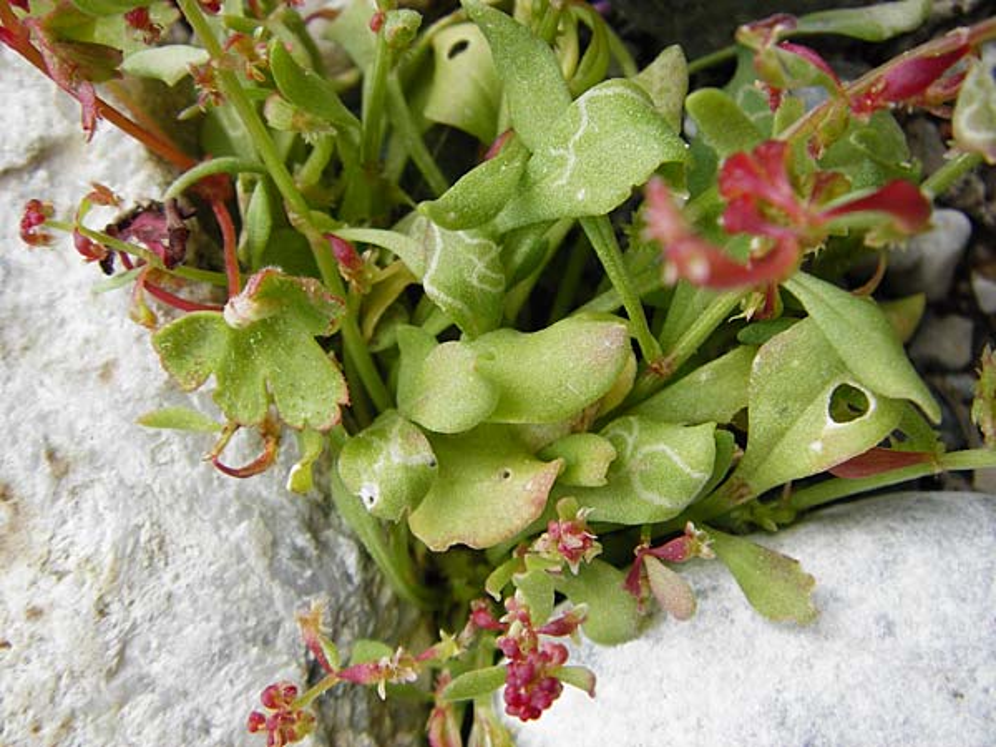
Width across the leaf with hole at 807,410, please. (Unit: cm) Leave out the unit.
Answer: 1.8
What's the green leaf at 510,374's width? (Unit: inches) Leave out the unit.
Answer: 0.4
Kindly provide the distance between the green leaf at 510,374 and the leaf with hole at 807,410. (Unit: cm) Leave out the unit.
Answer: 3.5
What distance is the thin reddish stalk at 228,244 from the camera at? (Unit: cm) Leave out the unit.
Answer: 18.6
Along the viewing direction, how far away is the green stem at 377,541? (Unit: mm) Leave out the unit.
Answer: 191
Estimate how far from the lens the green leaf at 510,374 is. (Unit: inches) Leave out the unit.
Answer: 7.0
